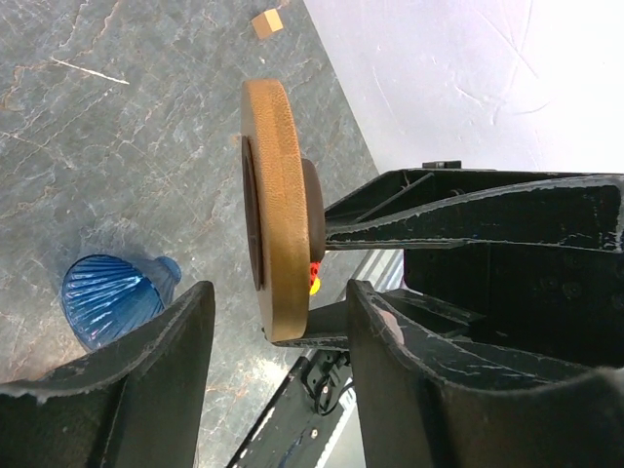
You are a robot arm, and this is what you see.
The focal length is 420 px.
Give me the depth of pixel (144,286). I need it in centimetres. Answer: I'd say 35.8cm.
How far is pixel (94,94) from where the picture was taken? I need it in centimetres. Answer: The depth is 36.2cm.
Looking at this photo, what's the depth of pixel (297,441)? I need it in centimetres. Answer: 51.4cm from the camera.
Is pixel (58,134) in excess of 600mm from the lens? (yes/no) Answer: No
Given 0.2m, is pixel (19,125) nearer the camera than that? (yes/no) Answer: No
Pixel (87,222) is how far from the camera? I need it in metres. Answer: The camera is 0.347m from pixel (87,222).
